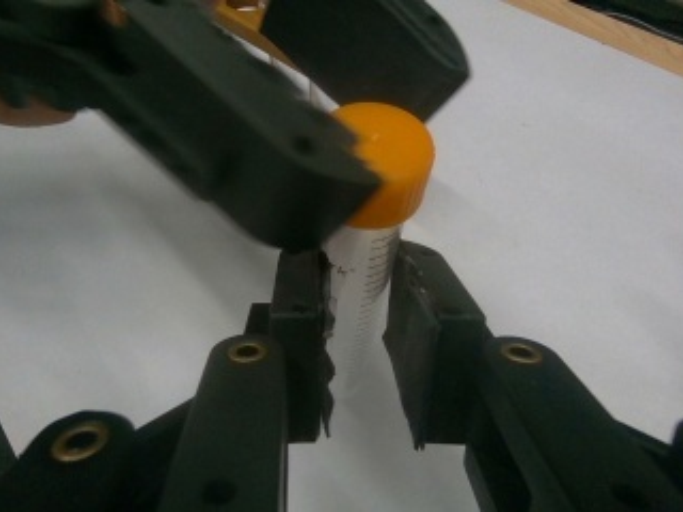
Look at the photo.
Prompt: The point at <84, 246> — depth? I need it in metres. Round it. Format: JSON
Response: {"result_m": 0.25}

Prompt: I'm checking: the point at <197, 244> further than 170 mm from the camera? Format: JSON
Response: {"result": true}

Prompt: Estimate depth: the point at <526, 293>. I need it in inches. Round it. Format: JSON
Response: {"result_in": 10}

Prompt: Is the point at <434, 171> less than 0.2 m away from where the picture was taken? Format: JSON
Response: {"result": false}

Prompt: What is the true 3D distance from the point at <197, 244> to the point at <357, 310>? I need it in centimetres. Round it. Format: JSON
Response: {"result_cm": 17}

